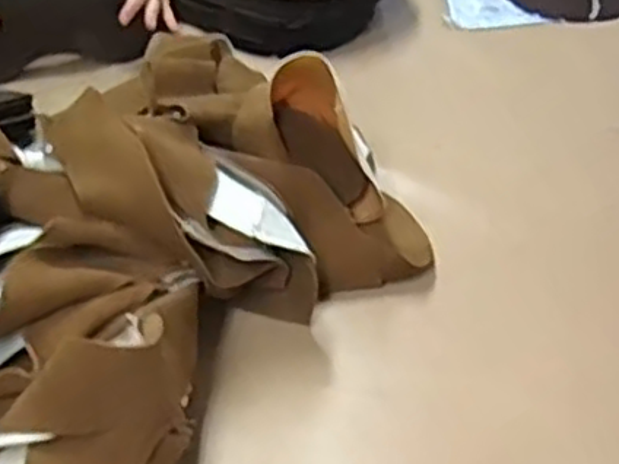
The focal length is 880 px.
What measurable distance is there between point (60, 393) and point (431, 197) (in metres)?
0.399

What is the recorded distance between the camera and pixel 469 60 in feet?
3.038

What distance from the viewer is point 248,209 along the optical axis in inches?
24.43

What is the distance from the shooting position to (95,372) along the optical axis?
48.2cm

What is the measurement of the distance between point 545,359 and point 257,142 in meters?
0.290

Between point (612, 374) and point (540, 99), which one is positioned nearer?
point (612, 374)

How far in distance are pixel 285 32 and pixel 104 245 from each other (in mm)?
456

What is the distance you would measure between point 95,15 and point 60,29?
0.042 metres

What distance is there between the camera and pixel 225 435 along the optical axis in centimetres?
61.3

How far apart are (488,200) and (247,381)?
0.911ft

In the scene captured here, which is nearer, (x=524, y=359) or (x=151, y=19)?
(x=524, y=359)

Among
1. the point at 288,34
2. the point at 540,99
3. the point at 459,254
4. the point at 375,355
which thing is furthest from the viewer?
the point at 288,34

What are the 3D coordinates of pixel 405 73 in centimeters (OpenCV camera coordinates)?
(9.8, -16.1, 90.9)

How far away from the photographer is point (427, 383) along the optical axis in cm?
62.7

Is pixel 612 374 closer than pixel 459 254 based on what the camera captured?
Yes

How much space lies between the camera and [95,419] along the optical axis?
1.641 feet

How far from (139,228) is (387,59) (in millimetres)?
427

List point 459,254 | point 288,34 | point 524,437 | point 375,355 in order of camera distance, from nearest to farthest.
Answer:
point 524,437
point 375,355
point 459,254
point 288,34

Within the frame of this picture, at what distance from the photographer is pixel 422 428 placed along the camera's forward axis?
60.0cm

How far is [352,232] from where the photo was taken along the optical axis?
2.316 feet

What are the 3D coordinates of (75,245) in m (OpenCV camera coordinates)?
(-0.155, 0.010, 0.582)

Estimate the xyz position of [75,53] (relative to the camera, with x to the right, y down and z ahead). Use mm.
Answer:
(-264, -200, 1000)

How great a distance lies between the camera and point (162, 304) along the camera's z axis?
0.586 meters
